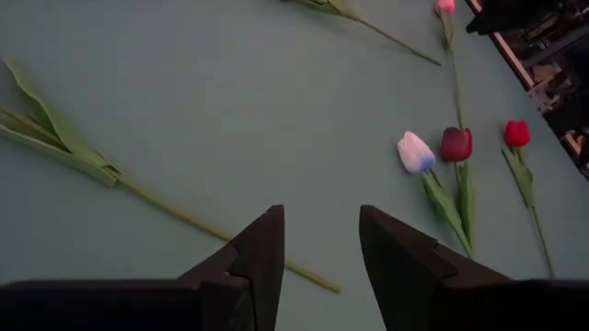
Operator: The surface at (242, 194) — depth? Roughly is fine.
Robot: It's about 10 in away.
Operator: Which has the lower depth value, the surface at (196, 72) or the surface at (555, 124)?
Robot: The surface at (196, 72), it seems.
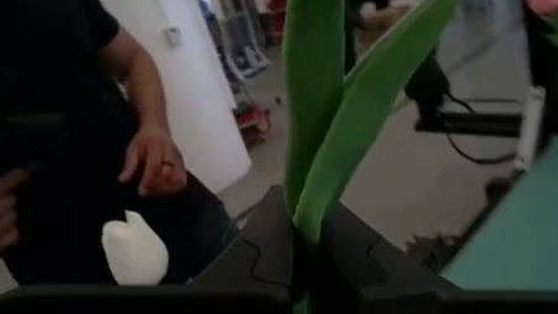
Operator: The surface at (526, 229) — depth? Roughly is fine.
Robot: It's about 23 in away.
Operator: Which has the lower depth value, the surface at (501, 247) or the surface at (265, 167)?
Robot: The surface at (501, 247), it seems.
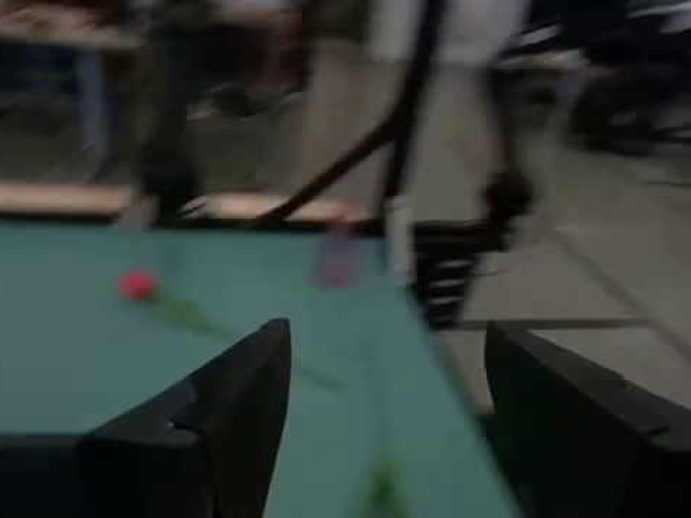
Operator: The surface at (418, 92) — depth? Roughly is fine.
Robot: It's about 27 in away.
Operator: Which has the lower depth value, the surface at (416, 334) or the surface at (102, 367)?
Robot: The surface at (102, 367), it seems.
